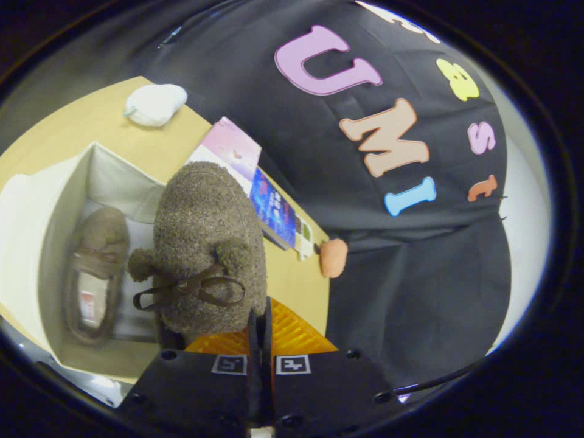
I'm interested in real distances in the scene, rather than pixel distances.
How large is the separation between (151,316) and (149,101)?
0.510 meters

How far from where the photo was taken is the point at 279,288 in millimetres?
536

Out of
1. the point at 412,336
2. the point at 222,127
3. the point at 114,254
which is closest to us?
the point at 114,254

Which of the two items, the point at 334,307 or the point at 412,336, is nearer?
the point at 412,336

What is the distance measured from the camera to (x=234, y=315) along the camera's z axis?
0.095 meters

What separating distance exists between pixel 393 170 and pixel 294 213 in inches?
20.46

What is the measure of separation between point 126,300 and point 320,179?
848 mm

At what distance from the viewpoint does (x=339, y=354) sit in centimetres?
6.4

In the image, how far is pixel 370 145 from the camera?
28.18 inches

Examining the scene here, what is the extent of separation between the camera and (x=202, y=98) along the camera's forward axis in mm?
566

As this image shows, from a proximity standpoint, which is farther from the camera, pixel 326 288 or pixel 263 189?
pixel 326 288

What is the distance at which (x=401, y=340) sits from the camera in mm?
828

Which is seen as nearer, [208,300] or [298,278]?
[208,300]

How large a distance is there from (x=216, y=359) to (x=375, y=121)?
83.1 cm

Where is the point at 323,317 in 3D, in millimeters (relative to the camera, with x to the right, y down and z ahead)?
(140, 443, 700)

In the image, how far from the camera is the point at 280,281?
1.822 ft

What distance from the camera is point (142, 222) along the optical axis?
272 mm

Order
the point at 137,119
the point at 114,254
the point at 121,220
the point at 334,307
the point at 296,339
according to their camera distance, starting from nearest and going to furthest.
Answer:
the point at 296,339, the point at 114,254, the point at 121,220, the point at 137,119, the point at 334,307

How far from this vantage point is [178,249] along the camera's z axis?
9.2 centimetres

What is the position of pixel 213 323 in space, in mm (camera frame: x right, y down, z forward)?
(-41, 65, 88)

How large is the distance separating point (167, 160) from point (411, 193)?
1.028 m

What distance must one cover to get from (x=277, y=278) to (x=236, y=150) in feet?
1.361

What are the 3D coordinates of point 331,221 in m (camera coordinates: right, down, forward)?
(0.219, 0.016, 1.096)
